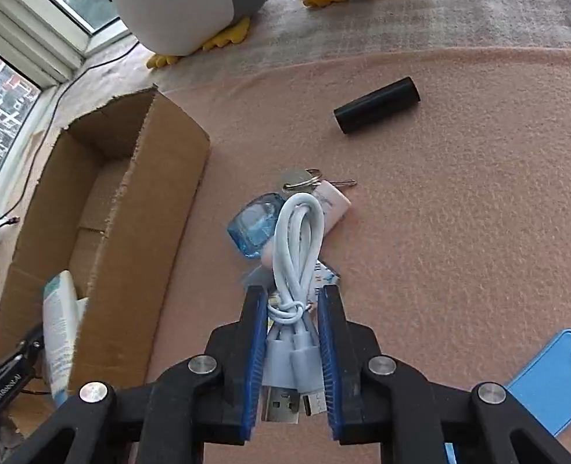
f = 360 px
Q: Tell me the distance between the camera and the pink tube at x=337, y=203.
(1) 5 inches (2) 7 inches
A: 2
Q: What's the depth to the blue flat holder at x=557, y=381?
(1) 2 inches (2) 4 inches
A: 2
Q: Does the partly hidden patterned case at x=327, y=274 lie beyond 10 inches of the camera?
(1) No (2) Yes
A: 1
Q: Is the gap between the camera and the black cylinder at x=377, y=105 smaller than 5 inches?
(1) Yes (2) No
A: 2
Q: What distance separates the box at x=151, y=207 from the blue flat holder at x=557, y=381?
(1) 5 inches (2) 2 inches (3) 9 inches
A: 3
